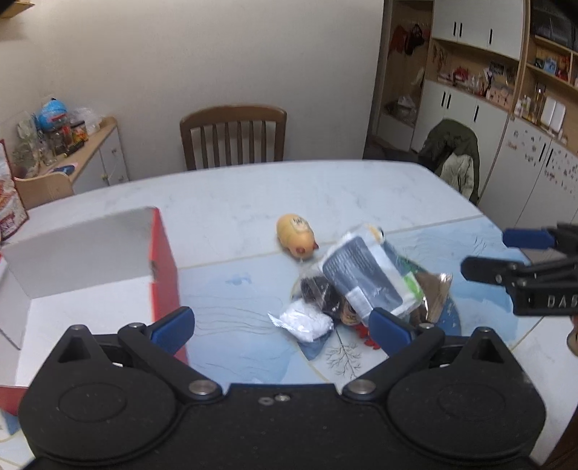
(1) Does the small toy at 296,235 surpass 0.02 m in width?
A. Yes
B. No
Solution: A
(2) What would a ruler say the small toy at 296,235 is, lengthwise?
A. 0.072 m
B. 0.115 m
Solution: A
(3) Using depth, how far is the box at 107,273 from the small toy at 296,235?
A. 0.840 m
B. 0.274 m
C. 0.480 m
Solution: B
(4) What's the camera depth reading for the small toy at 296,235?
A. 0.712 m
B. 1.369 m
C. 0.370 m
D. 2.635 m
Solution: C
